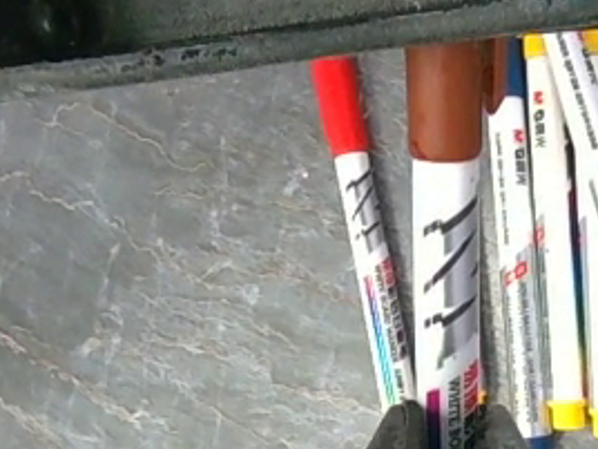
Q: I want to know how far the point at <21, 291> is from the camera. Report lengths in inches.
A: 13.5 inches
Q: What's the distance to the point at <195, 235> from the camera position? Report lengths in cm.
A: 30.0 centimetres
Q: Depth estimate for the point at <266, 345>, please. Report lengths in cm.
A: 28.2 centimetres
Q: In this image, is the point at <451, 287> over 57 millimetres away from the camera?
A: Yes
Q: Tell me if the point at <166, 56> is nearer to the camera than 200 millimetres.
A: Yes
